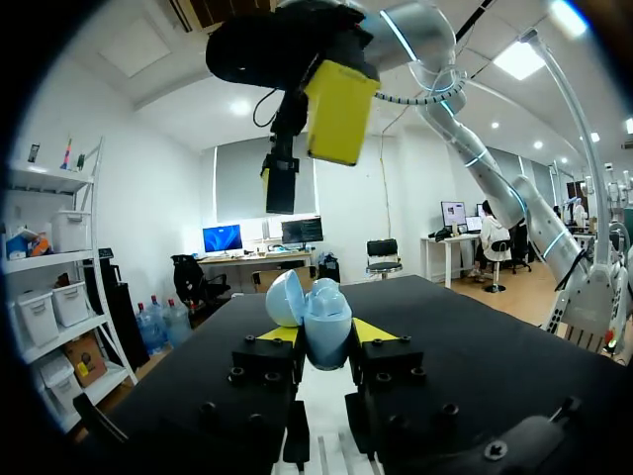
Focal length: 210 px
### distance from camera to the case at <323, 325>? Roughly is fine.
9 centimeters, roughly.

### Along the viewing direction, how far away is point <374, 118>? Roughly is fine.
Maybe 243 centimeters.

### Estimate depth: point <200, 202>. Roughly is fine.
Maybe 275 centimeters.

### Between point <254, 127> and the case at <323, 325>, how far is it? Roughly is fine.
Roughly 299 centimeters in a straight line.

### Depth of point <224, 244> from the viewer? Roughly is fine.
It's 258 centimeters away.

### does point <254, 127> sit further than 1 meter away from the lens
Yes

